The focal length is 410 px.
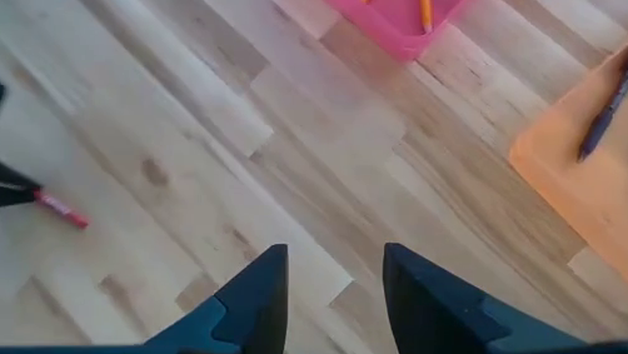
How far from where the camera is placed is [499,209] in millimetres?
351

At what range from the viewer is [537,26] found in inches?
14.27

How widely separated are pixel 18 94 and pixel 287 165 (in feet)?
0.94

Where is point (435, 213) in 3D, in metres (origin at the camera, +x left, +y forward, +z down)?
(-0.106, 0.355, 0.032)

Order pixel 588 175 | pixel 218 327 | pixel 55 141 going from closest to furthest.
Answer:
pixel 218 327 < pixel 588 175 < pixel 55 141

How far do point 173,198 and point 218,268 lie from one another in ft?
0.25

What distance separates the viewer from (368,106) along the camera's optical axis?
368 mm

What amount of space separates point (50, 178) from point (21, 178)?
0.03 m

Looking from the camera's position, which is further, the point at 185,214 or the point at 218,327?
the point at 185,214

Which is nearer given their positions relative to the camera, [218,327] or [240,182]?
[218,327]

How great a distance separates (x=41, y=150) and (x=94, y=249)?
0.372 feet

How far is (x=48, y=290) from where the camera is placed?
373mm

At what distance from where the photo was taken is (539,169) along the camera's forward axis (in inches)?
13.68

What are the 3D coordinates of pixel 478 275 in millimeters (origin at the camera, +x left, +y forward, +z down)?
(-140, 347, 85)

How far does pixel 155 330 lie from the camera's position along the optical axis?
0.36 meters

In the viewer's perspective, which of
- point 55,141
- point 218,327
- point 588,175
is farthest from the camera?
point 55,141

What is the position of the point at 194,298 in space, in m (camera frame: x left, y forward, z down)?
(0.109, 0.362, 0.111)

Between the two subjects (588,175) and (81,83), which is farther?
(81,83)

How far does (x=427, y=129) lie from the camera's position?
362 mm

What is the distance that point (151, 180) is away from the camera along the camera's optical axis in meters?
0.38

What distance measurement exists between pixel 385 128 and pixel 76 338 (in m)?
0.35

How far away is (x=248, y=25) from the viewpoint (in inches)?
15.11

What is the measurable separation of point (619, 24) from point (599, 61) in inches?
1.42
